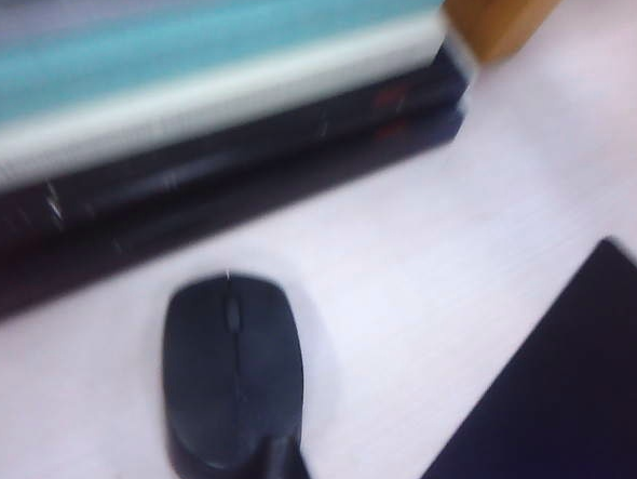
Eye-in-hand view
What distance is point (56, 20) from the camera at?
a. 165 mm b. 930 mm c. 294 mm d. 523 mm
a
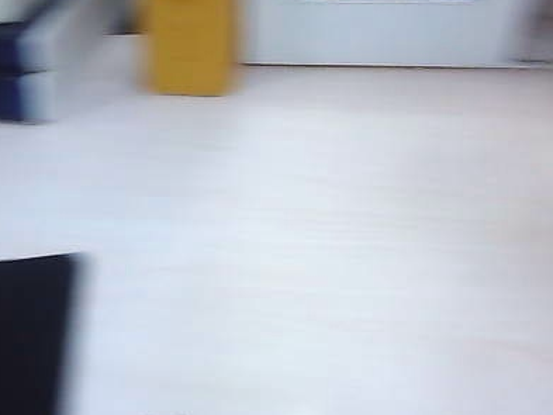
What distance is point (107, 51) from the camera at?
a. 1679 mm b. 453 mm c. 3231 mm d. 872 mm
b
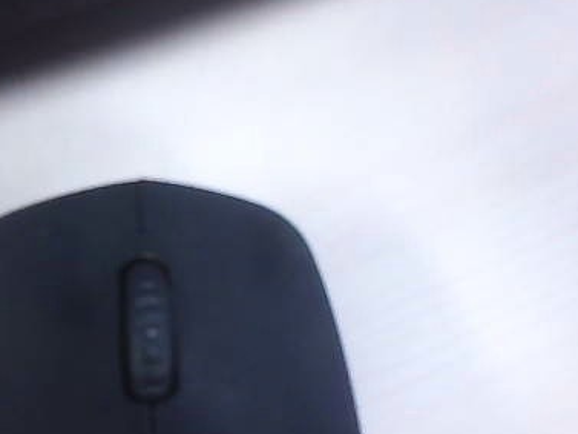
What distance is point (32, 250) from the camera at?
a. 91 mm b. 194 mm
a
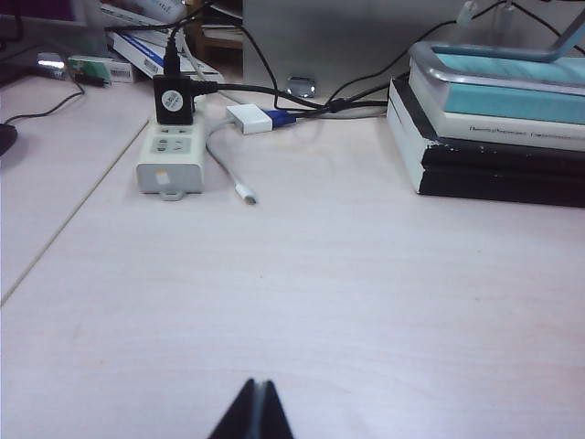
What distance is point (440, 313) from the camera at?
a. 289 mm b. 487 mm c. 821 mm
a
